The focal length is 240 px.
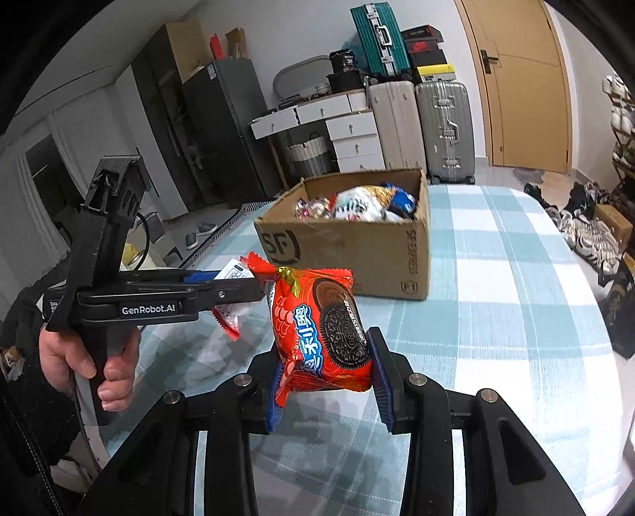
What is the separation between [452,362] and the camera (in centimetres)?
19.4

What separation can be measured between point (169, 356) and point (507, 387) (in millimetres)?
415

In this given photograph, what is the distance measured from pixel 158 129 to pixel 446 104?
2749mm

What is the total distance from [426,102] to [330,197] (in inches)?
57.02

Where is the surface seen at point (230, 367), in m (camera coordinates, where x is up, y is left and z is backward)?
(-0.110, 0.116, -0.256)

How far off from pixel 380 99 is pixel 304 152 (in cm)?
73.9

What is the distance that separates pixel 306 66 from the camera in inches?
59.58

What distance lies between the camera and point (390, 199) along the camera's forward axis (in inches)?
10.86

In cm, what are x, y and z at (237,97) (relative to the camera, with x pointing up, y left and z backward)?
(150.0, 77.9, -156.7)

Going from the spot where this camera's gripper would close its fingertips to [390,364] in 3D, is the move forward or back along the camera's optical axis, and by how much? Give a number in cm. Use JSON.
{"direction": "back", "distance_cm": 4.1}

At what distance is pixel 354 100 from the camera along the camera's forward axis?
1.409m

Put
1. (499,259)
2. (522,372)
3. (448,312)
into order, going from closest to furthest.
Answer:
(522,372) → (448,312) → (499,259)

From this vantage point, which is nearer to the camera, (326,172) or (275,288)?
(275,288)

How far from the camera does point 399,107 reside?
1318 mm

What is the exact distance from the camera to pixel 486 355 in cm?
18.6

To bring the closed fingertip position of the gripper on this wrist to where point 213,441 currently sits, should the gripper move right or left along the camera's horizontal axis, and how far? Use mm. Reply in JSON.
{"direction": "left", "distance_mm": 32}

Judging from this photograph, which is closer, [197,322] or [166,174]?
[197,322]

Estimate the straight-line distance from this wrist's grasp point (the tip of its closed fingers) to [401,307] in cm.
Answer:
15.6

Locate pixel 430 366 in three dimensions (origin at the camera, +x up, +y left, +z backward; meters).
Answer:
(-0.085, -0.094, -0.200)

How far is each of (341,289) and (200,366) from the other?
250 millimetres

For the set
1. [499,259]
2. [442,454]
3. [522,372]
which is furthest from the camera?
[499,259]

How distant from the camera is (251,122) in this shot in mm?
1662

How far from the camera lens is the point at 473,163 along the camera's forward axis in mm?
1362

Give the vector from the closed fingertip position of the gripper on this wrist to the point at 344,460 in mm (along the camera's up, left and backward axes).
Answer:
(-113, -11, -24)

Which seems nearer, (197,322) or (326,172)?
(197,322)

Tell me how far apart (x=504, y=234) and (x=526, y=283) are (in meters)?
0.110

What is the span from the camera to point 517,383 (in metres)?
0.152
